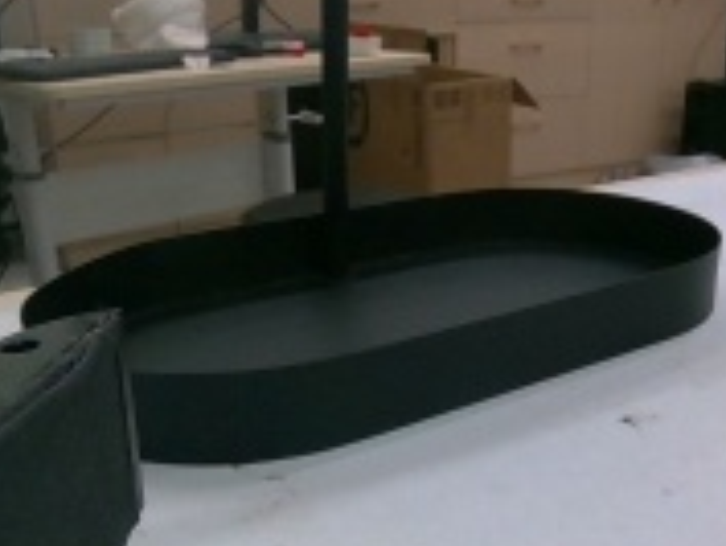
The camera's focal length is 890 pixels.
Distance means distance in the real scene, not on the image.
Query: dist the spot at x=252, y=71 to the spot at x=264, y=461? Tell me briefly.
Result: approx 135.5 cm
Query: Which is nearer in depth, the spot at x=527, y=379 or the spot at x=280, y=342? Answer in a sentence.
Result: The nearer one is the spot at x=527, y=379.
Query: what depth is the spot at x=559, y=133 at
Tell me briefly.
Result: Maybe 317.6 cm.
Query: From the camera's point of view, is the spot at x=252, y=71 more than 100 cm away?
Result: Yep.
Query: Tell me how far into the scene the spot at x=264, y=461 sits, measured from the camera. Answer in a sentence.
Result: It's roughly 27.1 cm from the lens.
